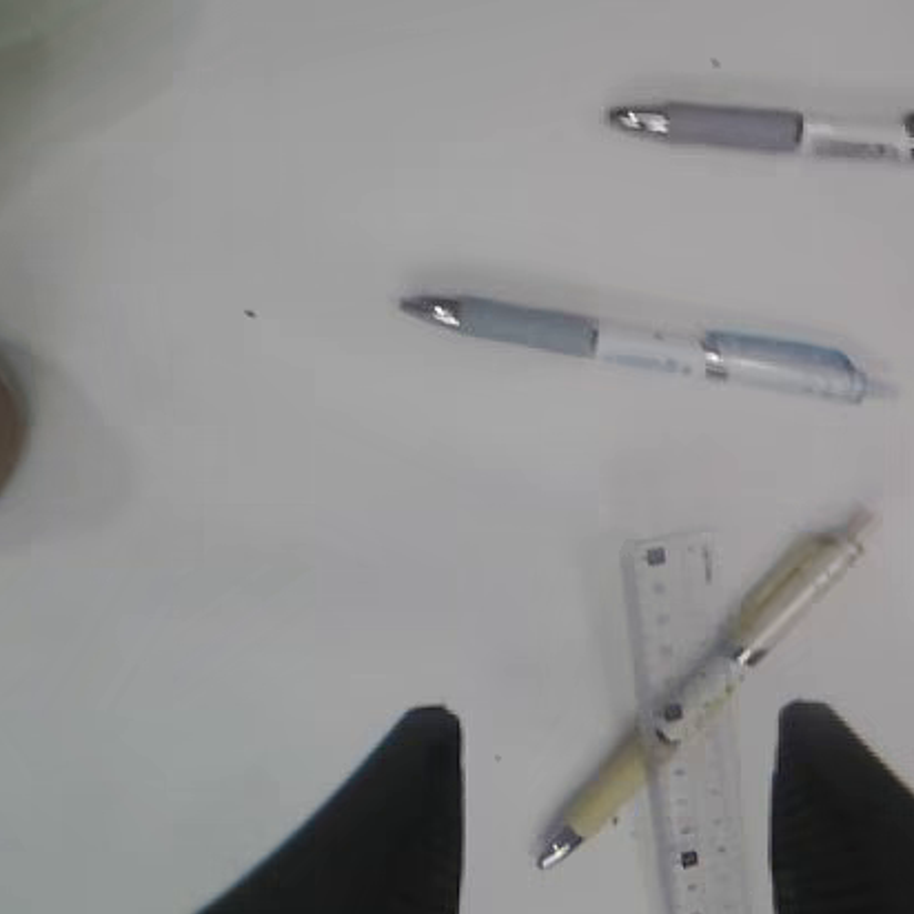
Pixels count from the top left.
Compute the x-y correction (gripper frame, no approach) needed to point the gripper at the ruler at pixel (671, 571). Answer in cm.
It's 1.8 centimetres to the right and 6.2 centimetres down.
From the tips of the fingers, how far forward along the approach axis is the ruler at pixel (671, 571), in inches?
Approx. 7.4 inches.
